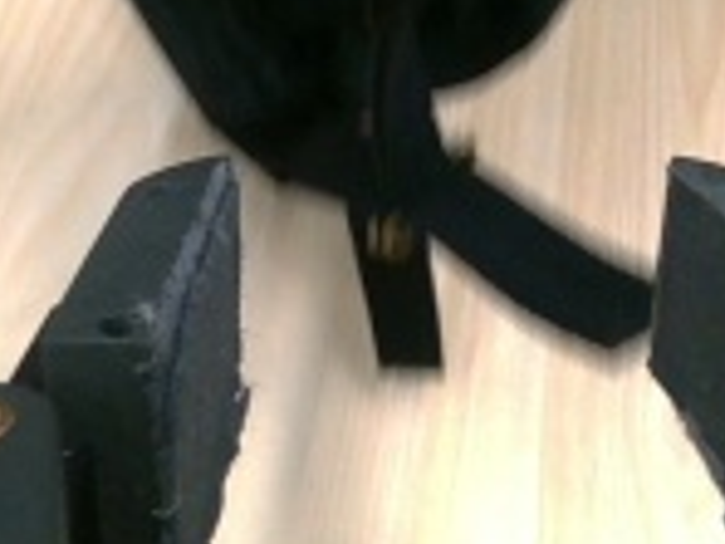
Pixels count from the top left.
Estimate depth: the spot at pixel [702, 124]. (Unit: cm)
The camera is 31.1 centimetres from the spot at pixel [702, 124].
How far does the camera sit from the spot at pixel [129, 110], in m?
That's 0.329 metres.
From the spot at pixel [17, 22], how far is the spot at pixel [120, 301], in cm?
Roughly 30.4 centimetres in a straight line.
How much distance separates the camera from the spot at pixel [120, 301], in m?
Roughly 0.078 metres from the viewpoint.
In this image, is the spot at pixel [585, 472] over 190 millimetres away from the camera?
Yep.
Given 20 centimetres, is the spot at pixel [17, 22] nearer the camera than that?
Nope.
